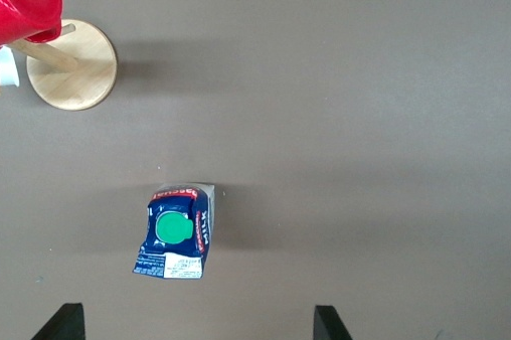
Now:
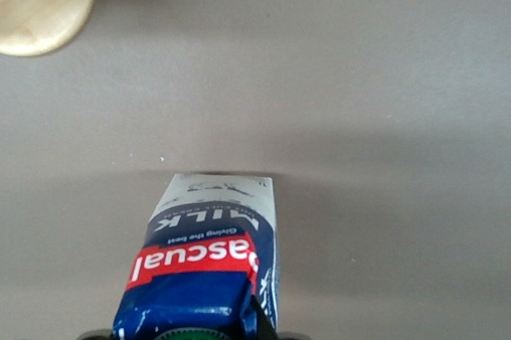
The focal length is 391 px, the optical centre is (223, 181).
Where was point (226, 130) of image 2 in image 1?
[196, 148]
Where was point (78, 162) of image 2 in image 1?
[108, 171]
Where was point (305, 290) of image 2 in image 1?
[251, 246]
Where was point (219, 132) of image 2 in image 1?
[192, 149]
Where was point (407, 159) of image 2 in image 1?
[306, 161]
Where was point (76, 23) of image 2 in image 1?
[107, 90]
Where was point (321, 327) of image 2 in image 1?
[263, 270]
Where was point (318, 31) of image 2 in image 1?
[247, 89]
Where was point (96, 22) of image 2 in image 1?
[117, 89]
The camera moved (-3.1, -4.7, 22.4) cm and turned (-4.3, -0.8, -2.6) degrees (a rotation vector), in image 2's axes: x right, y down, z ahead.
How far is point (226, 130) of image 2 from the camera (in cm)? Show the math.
Same point in image 1: (196, 148)
Lens distortion: small
With the camera's turn undone = (196, 148) rotated by (4.3, 0.8, 2.6) degrees = (203, 117)
Disparity in x = 203 - 226 = -23 px
Pixels from centre = 203 - 223 = -20 px
Depth = (focal length * move right - pixels from centre * move ahead) / disparity = (391 * (-3.1) - (-20) * 22.4) / (-23) = (-1212.1 - (-448)) / (-23) = -764.1 / (-23) = 33.2 cm
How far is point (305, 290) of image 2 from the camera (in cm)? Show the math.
Same point in image 1: (251, 246)
Lens distortion: small
With the camera's turn undone = (251, 246) rotated by (4.3, 0.8, 2.6) degrees = (254, 218)
Disparity in y = 218 - 290 = -72 px
Pixels from centre = 218 - 181 = 37 px
Depth = (focal length * move down - pixels from centre * move ahead) / disparity = (391 * (-4.7) - 37 * 22.4) / (-72) = (-1837.7 - 828.8) / (-72) = -2666.5 / (-72) = 37.0 cm
